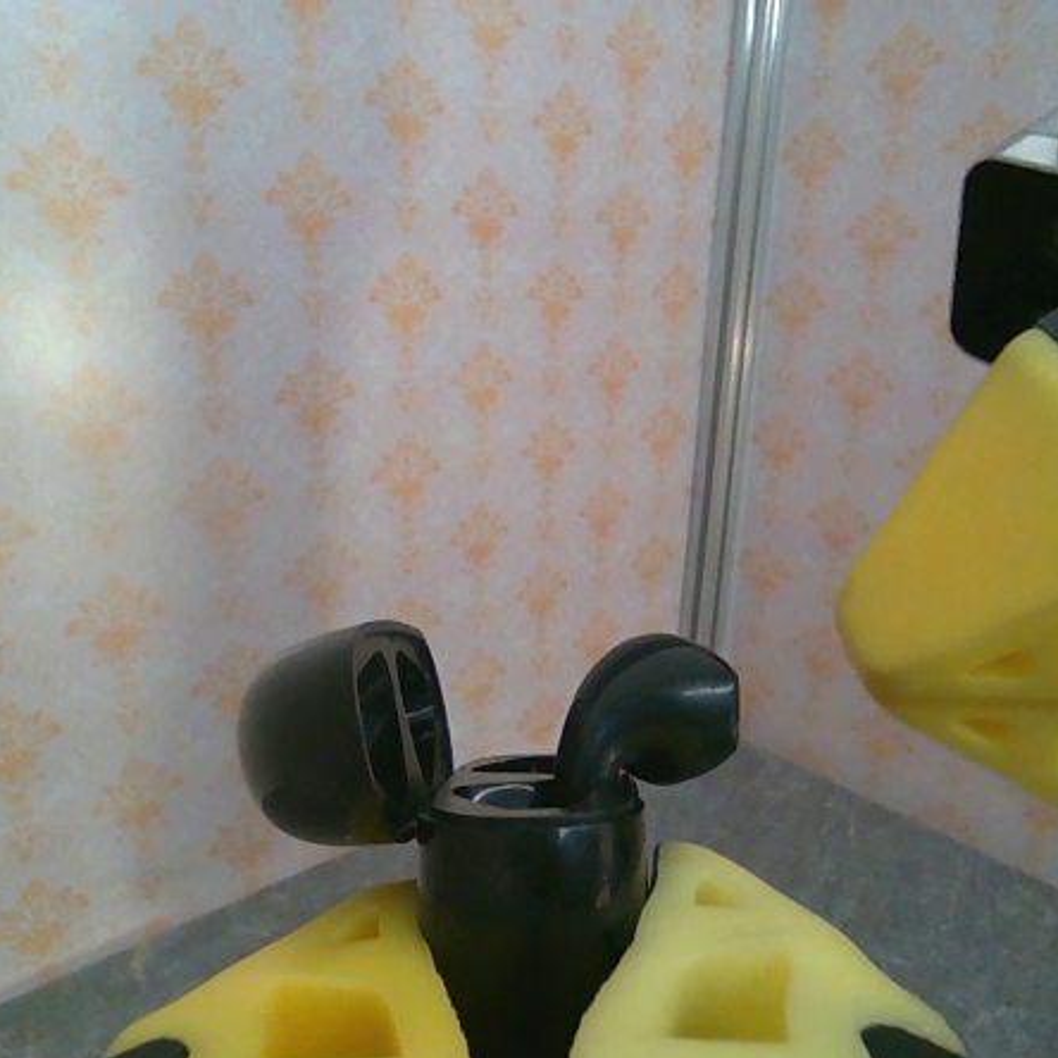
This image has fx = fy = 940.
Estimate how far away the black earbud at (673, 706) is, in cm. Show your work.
True size: about 1.8 cm
Opposite edges: (563, 729), (738, 693)
Size in pixels = sqrt((738 - 563)^2 + (729 - 693)^2) = 179 px
Depth = focal length * true size / size in pixels = 940 * 1.8 / 179 = 9.5 cm
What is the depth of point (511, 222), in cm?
68.7
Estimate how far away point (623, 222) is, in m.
0.759
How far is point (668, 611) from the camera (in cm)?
94.0
